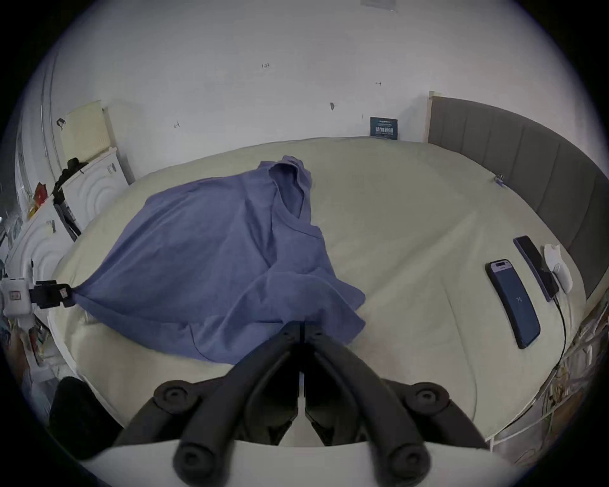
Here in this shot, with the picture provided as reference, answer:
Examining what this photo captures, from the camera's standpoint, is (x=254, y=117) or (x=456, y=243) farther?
(x=254, y=117)

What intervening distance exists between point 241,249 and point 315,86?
0.997 meters

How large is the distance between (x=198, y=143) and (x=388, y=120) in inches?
46.46

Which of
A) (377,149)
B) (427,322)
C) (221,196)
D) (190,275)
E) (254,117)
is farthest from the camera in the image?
(254,117)

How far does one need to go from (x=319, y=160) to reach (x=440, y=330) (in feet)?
1.737

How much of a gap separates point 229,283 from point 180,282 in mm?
80

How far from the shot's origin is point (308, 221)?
282 millimetres

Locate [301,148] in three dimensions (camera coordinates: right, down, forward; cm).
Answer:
(-1.4, -39.9, 68.6)

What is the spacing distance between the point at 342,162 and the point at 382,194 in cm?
21.5

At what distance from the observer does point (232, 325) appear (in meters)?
0.159

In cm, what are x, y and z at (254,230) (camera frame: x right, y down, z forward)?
(-7.4, -1.9, 26.0)

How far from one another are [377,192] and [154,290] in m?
0.434

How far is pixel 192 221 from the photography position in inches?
11.88

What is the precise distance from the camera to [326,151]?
60.9 cm

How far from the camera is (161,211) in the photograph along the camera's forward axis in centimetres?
36.1

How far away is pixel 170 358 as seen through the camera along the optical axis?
142mm

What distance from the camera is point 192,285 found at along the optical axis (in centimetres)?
20.8

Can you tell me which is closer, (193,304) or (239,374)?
(239,374)

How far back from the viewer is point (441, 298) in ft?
0.559

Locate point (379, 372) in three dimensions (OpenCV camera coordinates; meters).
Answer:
(0.069, 0.118, 0.129)

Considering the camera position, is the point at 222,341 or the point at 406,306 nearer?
the point at 222,341

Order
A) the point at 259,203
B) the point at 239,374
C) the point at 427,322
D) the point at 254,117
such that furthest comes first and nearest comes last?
the point at 254,117
the point at 259,203
the point at 427,322
the point at 239,374

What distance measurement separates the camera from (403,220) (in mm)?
276
